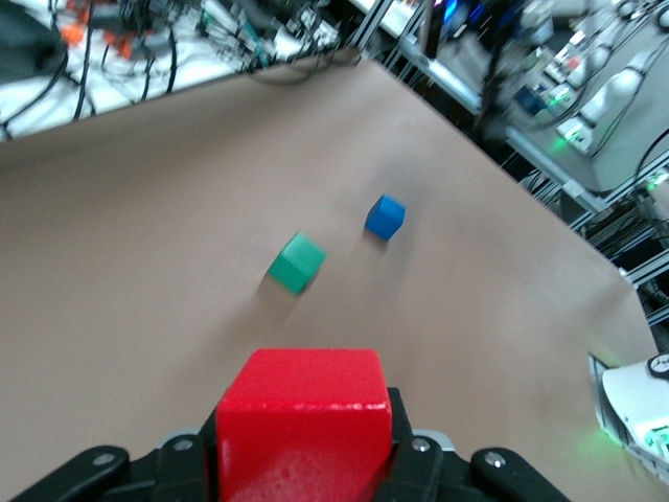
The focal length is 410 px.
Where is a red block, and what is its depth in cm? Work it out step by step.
Position in the image: (305, 420)
Endpoints: (216, 425), (391, 425)
Apparent size = 391 - 216 = 175 px
Real size ≈ 5.0 cm
Distance = focal length * real size / apparent size = 410 * 5.0 / 175 = 11.7 cm
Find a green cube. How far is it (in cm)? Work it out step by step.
Position in the image: (296, 266)
Endpoints: (282, 283), (314, 243)
Apparent size = sqrt((314 - 282)^2 + (283 - 243)^2) = 51 px
Real size ≈ 6.7 cm
Distance = focal length * real size / apparent size = 410 * 6.7 / 51 = 53.9 cm
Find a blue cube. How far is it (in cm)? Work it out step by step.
Position in the image: (384, 222)
Endpoints: (374, 234), (396, 202)
Apparent size = sqrt((396 - 374)^2 + (234 - 202)^2) = 39 px
Real size ≈ 6.8 cm
Distance = focal length * real size / apparent size = 410 * 6.8 / 39 = 71.5 cm
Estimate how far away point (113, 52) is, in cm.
60.9
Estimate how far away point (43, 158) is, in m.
0.46
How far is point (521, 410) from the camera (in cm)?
63.8
